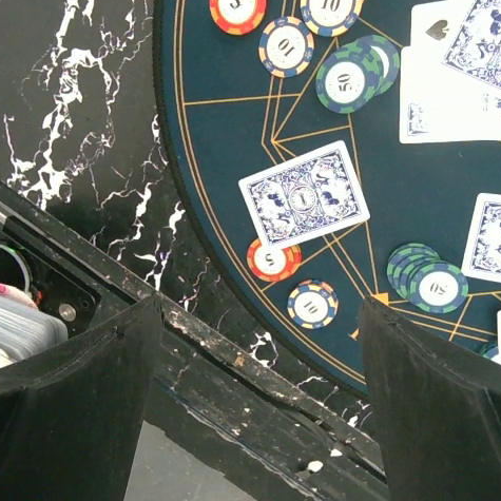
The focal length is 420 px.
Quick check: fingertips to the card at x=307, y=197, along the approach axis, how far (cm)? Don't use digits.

Sixteen centimetres

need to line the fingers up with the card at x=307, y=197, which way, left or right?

Right

